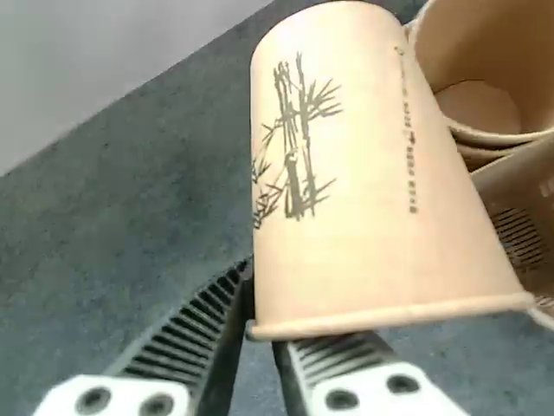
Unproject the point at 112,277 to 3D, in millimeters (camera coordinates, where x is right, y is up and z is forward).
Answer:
(-169, -70, 403)

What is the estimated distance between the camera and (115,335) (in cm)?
38.8

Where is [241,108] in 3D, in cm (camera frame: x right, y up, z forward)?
(-3.6, 10.1, 39.3)

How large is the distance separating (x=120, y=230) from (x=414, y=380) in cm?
38.7

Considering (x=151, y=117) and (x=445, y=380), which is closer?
(x=445, y=380)

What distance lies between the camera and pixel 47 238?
17.57 inches

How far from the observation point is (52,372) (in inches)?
15.96

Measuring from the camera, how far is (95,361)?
1.278 feet

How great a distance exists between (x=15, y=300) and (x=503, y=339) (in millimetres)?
487

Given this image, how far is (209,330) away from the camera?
9.7 cm

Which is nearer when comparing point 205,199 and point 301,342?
point 301,342

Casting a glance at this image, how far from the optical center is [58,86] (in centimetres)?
40.9

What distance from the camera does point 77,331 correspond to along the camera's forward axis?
40.5 centimetres

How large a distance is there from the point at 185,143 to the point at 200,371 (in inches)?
13.72

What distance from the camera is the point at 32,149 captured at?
18.82 inches

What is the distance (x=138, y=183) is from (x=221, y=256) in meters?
0.130

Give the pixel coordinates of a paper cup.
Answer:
(363,190)

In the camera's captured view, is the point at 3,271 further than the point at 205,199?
Yes
